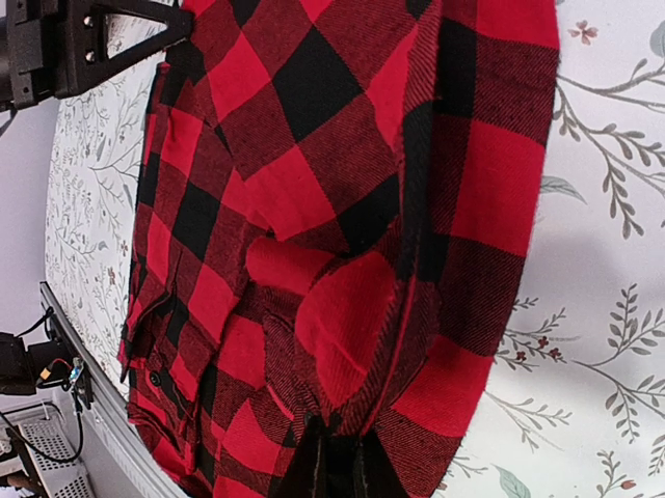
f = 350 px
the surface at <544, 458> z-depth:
10.8 cm
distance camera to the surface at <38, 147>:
44.9 cm
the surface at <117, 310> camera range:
29.4 cm
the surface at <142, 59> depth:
17.0 cm
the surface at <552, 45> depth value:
9.5 cm
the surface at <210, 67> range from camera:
17.9 cm
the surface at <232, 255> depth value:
17.7 cm
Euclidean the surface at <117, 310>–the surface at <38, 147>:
41.5 cm
